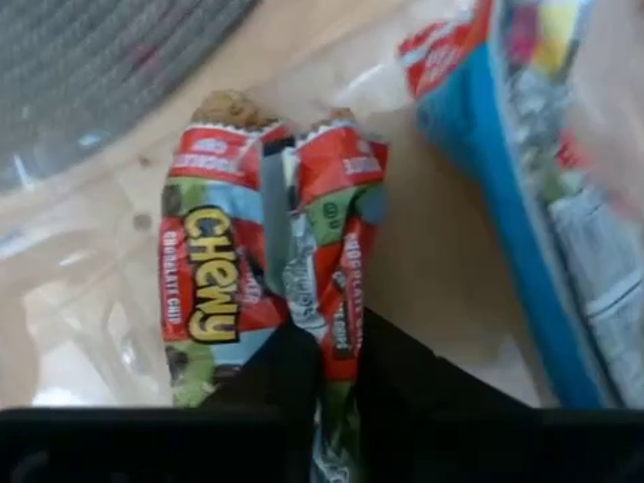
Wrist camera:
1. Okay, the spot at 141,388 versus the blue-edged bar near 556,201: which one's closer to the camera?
The blue-edged bar near 556,201 is nearer the lens.
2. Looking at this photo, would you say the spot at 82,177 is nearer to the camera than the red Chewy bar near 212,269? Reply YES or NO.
NO
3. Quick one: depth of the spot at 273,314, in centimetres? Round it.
9cm, roughly.
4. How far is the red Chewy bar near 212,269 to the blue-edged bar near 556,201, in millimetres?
I'd say 63mm.
